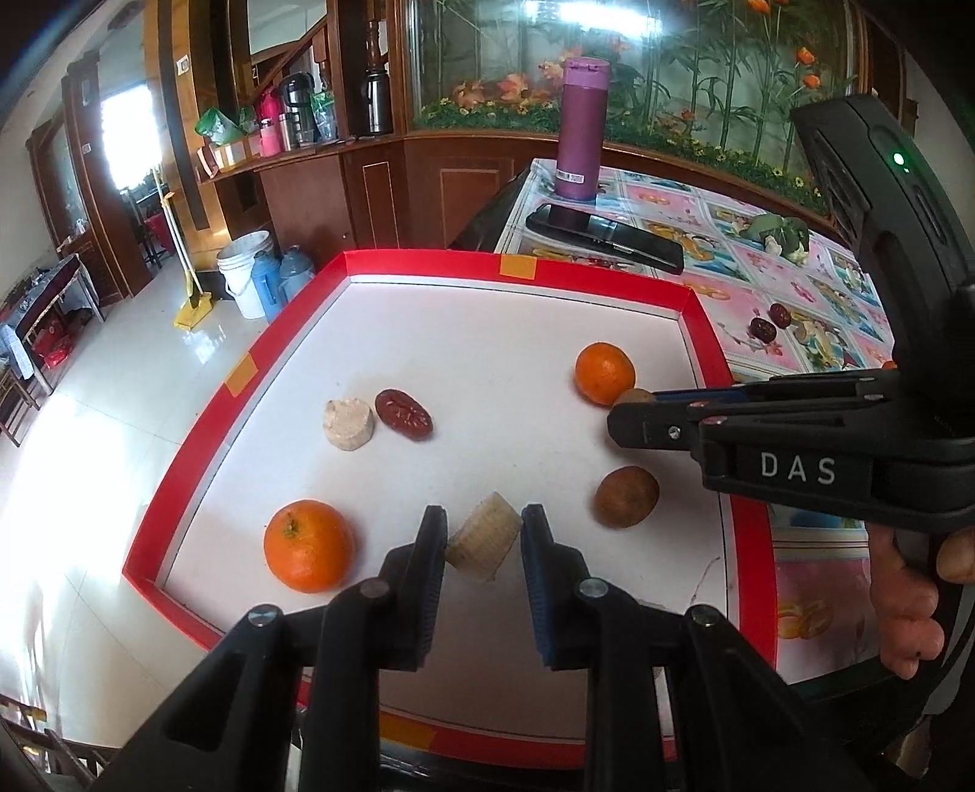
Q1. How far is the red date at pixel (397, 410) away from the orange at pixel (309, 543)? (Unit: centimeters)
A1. It comes to 7.2 cm.

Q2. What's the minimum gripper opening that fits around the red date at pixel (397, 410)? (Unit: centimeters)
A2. It measures about 1.6 cm.

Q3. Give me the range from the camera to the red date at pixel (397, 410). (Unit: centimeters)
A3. Its depth is about 16.4 cm.

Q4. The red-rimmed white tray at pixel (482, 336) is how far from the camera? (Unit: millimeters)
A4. Roughly 222 mm from the viewpoint.

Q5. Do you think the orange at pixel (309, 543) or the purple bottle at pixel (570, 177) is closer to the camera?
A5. The nearer one is the orange.

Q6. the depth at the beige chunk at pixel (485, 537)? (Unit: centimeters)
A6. 11.0 cm.

